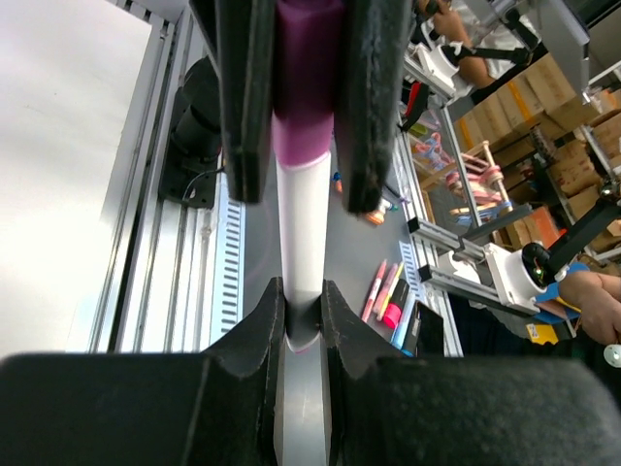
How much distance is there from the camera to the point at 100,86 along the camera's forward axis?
0.477m

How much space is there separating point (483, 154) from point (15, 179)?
246.4 centimetres

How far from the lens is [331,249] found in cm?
60.9

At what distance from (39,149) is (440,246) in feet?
2.374

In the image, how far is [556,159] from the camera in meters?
3.303

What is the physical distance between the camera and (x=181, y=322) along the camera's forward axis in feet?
1.337

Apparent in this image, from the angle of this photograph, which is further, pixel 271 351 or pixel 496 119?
pixel 496 119

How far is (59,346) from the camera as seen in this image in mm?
330

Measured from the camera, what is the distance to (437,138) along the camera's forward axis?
8.856 feet

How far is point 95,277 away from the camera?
0.374m

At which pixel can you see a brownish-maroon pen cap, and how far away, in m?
[308,96], 0.067 m

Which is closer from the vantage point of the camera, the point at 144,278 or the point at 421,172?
the point at 144,278

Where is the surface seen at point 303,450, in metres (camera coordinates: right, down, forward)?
(-0.010, 0.244, 0.428)

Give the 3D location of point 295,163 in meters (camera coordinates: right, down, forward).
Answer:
(-0.004, -0.016, 0.081)

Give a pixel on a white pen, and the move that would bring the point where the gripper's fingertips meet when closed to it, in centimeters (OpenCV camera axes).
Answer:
(300, 223), offset (-0.1, -2.2, -5.5)

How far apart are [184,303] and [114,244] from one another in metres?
0.097

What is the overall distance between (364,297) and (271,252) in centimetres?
17.7

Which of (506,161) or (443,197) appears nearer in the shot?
(443,197)

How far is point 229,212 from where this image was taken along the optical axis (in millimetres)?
513
